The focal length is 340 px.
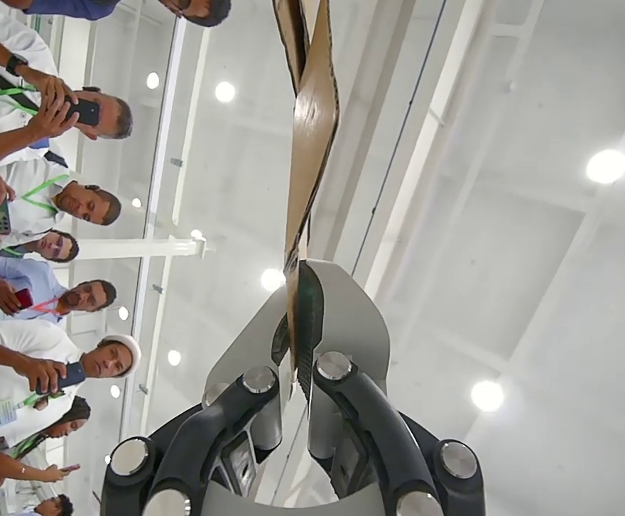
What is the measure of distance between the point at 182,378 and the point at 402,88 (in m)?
4.918

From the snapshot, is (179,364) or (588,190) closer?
(588,190)

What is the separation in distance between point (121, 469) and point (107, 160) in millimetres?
5490

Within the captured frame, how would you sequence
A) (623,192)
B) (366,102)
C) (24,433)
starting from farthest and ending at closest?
1. (366,102)
2. (623,192)
3. (24,433)

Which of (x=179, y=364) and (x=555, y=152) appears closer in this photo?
(x=555, y=152)

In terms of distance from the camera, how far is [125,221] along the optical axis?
471.5cm

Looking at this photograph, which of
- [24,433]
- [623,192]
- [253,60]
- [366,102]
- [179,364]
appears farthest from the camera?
[179,364]

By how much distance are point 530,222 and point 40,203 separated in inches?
139.80

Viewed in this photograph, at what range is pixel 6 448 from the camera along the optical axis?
4.337ft

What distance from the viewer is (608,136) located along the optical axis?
267.4cm

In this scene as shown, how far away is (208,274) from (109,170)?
1.952m

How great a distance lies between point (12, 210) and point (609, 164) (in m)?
3.943

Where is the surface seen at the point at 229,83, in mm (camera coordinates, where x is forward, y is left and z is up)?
(4185, 1041, 2077)

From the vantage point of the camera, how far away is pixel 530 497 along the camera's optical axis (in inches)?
128.00

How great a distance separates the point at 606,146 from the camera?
2688 millimetres

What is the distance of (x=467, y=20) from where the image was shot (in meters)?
2.929

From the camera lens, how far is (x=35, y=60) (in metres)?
1.073

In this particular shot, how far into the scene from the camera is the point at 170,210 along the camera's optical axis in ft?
14.946

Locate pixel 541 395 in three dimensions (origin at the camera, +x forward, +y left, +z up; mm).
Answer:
(3123, -2193, -1333)

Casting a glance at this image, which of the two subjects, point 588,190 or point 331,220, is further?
point 331,220

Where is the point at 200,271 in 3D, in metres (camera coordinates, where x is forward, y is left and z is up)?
(4.764, 1.634, -0.216)

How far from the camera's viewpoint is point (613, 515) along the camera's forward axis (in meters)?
2.838

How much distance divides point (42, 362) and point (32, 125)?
78.1 centimetres
